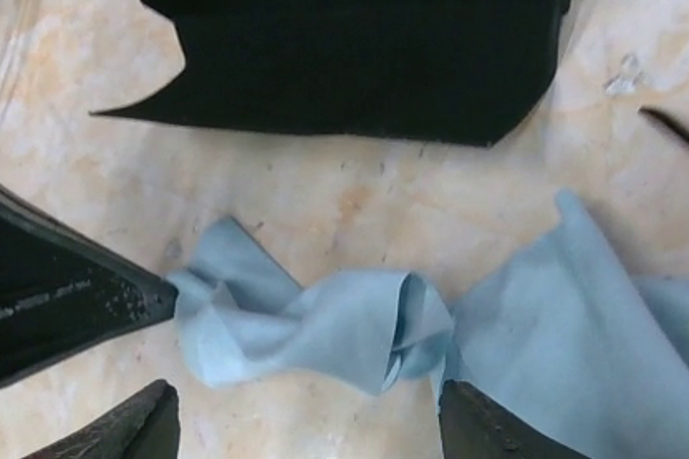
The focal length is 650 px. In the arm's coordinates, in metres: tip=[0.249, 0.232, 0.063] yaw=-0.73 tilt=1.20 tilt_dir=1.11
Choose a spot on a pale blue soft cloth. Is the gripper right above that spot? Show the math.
Pale blue soft cloth: at (678, 381)
Spot straight below the gripper: (372, 403)
Gap right in the image ~ 0.073 m
Gap up in the image ~ 0.001 m
Image right, in the arm's axes = (cos(yaw), sin(yaw)) = (cos(-0.73), sin(-0.73)) = (0.745, -0.667)
Image up, in the arm's axes = (-sin(yaw), cos(yaw)) = (0.667, 0.745)
Move = gap right * image right + gap up * image up = 0.073 * (0.745, -0.667) + 0.001 * (0.667, 0.745) = (0.055, -0.048) m
New position = tip + move = (0.249, 0.232) + (0.055, -0.048) = (0.304, 0.184) m
Length of the move = sqrt(0.055**2 + (-0.048)**2) = 0.073 m
Lined up (within 0.02 m)? 0.073 >= 0.02, so no
